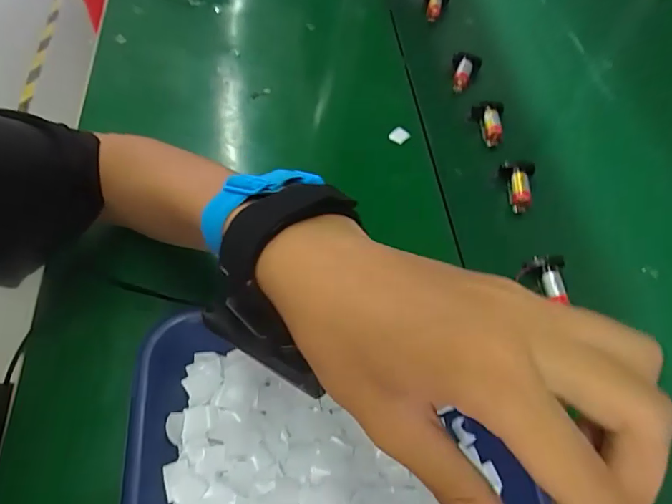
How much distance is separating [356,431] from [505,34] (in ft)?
1.822

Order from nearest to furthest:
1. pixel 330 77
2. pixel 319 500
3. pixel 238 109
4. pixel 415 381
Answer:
pixel 415 381
pixel 319 500
pixel 238 109
pixel 330 77

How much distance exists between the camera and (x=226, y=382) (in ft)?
1.040

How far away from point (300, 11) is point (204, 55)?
0.150m

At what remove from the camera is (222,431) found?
0.297 metres

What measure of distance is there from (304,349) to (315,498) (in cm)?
15.9

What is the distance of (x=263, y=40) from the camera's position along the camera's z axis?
1.745 ft

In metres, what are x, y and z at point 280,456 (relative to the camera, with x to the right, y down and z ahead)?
(-0.036, 0.132, 0.295)

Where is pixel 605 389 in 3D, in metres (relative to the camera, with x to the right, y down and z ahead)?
(0.081, 0.042, 0.138)

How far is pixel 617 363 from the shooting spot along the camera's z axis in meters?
0.141

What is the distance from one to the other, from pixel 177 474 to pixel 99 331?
0.130 metres

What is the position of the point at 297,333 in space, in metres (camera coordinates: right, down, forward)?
(-0.015, 0.031, 0.176)

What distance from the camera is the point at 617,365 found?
0.140 metres

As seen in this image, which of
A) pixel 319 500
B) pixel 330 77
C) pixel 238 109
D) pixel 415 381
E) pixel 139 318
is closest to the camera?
pixel 415 381

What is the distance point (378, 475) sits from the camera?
0.295 meters

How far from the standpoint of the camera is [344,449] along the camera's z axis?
30.0 centimetres

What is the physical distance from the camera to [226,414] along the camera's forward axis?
0.307 meters

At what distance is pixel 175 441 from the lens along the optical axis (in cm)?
28.9

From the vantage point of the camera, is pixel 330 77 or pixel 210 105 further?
pixel 330 77

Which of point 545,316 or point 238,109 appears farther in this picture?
point 238,109

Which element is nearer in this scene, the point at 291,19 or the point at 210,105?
the point at 210,105

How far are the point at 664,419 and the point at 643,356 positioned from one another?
0.019 m

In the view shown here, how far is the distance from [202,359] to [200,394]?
24 millimetres
